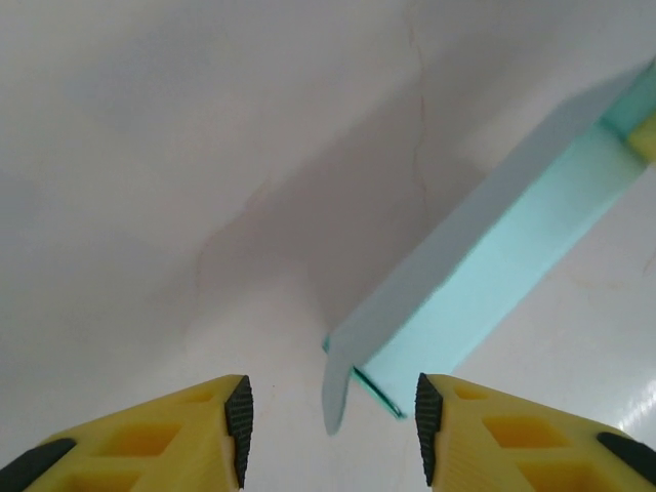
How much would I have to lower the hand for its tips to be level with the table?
around 16.4 centimeters

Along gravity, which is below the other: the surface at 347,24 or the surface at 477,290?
the surface at 347,24

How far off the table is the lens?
around 26.3 centimeters

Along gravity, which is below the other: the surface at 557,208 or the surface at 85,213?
the surface at 85,213

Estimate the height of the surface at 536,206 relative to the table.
around 10.8 centimeters

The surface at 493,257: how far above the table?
around 10.7 centimeters

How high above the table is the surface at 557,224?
around 10.6 centimeters

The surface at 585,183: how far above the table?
around 10.6 centimeters

